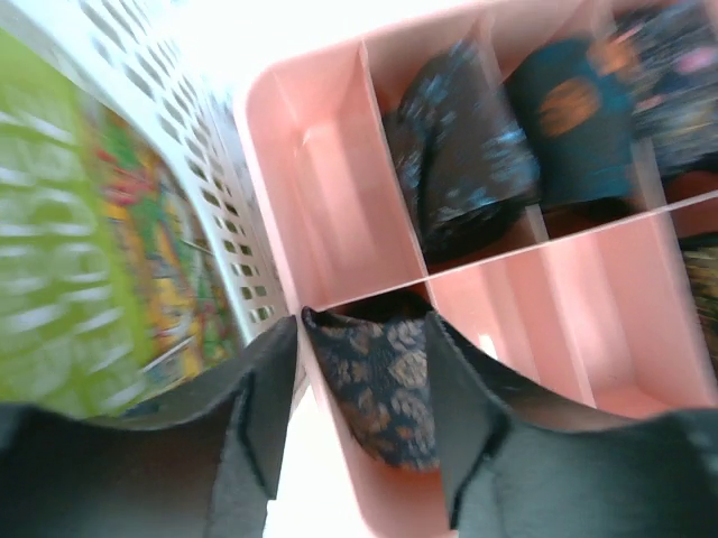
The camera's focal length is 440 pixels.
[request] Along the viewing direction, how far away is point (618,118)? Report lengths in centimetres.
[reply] 18.8 centimetres
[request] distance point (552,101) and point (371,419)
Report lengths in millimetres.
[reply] 162 millimetres
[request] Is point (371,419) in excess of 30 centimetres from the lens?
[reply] no
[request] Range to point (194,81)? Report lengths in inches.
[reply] 10.3 inches
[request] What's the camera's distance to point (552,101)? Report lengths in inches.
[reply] 7.5 inches
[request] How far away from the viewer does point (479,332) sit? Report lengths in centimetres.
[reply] 27.5 centimetres
